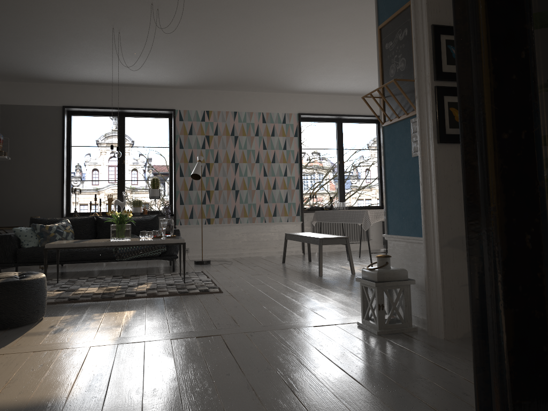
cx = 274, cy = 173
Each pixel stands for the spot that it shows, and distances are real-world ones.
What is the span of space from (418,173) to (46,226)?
17.0 ft

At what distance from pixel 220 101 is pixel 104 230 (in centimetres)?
312

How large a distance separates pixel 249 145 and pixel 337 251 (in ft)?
8.76

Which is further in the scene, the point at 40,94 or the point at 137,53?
the point at 40,94

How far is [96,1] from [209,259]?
4.16 meters

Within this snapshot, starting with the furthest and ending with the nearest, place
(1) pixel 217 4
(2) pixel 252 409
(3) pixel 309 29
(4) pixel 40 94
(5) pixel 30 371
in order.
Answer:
(4) pixel 40 94 > (3) pixel 309 29 > (1) pixel 217 4 > (5) pixel 30 371 > (2) pixel 252 409

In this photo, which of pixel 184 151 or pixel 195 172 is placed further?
pixel 184 151

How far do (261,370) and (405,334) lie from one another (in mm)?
1073

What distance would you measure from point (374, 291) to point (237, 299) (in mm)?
1614

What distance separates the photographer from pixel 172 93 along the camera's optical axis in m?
8.34

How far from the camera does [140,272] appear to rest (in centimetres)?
651

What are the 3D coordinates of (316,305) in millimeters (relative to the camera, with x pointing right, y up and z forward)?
(350, -1101, 3943)

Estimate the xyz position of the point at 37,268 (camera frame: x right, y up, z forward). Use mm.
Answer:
(-3642, -1476, 7298)

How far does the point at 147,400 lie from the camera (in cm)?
200

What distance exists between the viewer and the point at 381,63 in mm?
3589

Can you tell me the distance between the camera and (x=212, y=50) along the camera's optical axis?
6.45 metres

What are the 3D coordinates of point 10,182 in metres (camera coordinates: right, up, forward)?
(-4.21, -0.15, 7.57)

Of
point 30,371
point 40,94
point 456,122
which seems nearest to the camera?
point 30,371

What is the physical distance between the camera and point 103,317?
3696 mm

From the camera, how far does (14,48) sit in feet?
20.3

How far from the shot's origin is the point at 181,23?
5.52 meters

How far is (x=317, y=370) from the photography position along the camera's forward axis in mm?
2331

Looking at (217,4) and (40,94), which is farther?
(40,94)
